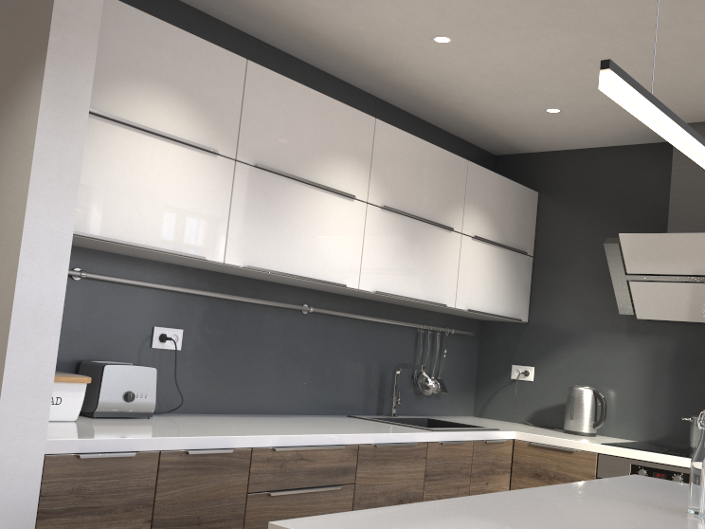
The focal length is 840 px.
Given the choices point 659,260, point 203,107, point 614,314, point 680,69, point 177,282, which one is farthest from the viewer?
point 614,314

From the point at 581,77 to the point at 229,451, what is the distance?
7.52 feet

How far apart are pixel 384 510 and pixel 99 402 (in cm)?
147

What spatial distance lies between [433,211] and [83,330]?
1905 millimetres

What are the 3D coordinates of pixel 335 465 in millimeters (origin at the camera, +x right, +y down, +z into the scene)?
(-64, 776, 3242)

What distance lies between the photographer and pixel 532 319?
505 cm

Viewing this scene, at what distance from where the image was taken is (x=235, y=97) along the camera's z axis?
3188 millimetres

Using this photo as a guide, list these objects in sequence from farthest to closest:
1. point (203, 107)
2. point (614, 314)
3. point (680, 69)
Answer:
point (614, 314) > point (680, 69) > point (203, 107)

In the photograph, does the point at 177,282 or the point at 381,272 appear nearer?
the point at 177,282

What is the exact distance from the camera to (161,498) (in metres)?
2.59

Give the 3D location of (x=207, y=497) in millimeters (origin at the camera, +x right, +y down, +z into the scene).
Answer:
(-474, 763, 2735)

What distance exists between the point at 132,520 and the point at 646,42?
2596 mm

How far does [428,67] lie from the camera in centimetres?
388

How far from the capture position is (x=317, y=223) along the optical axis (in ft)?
11.7

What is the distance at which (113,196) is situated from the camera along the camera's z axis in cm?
277

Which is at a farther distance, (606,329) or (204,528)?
(606,329)

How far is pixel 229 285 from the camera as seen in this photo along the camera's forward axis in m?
3.61

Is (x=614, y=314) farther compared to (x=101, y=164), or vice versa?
(x=614, y=314)

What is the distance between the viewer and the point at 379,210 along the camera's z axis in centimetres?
390

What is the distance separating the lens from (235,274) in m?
3.59

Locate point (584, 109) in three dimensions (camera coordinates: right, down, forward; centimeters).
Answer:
(117, -78, 427)

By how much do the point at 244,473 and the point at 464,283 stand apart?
1995mm

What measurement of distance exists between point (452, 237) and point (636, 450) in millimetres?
1368
